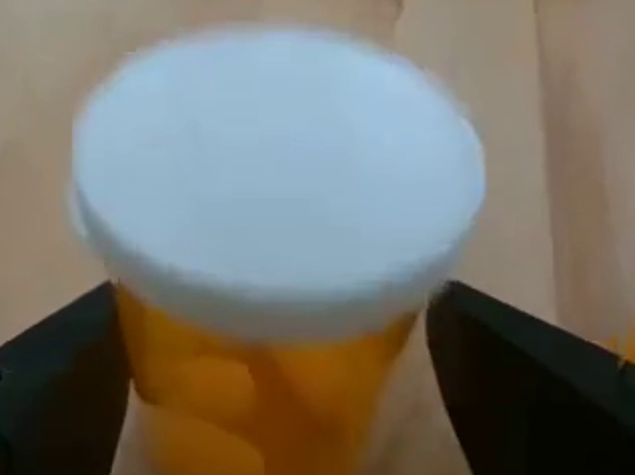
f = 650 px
The white cap at x=279, y=175 has a depth from the camera of 7 cm.
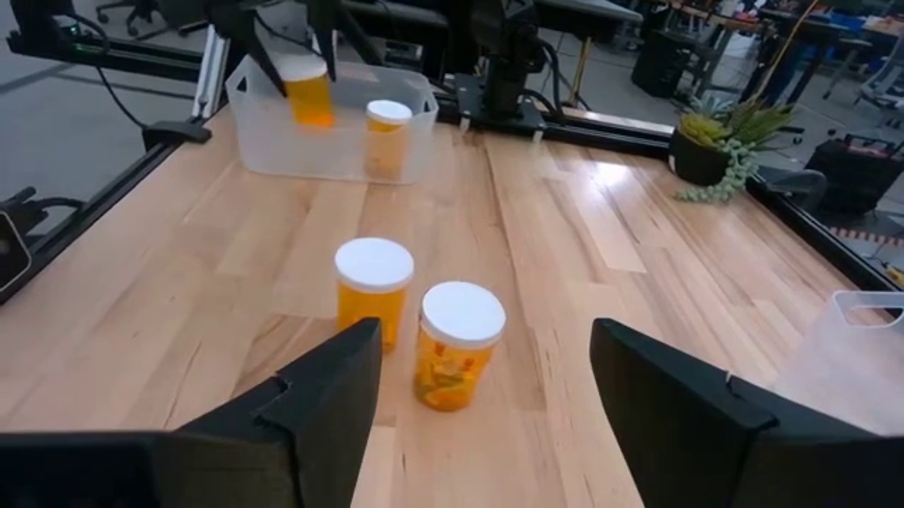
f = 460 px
The orange medicine bottle at x=462, y=312 has a depth from the camera of 24 cm.
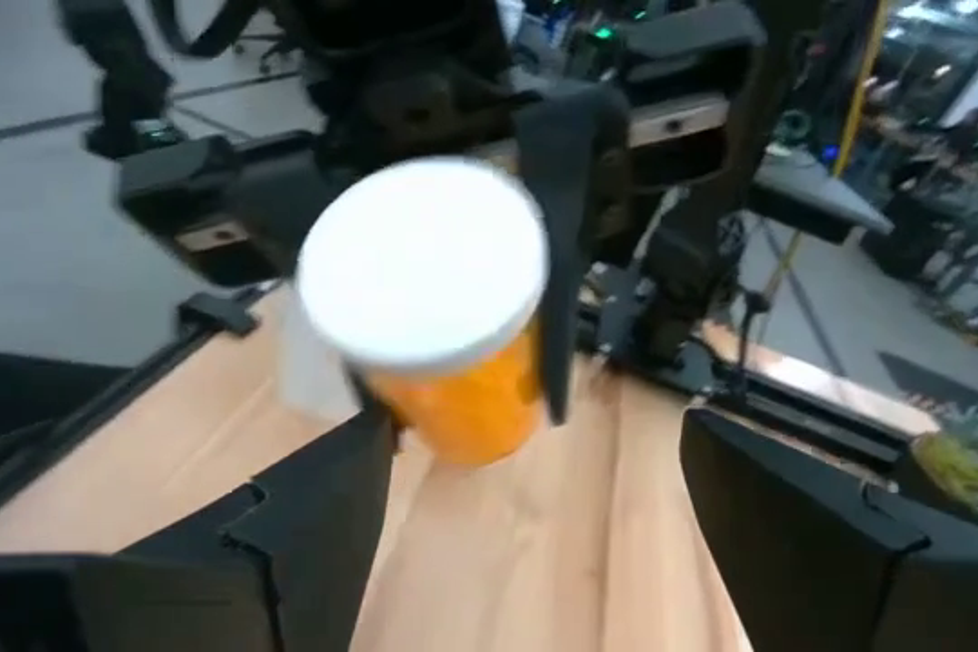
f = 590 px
The white cap at x=422, y=272 has a depth from the camera of 11 cm.
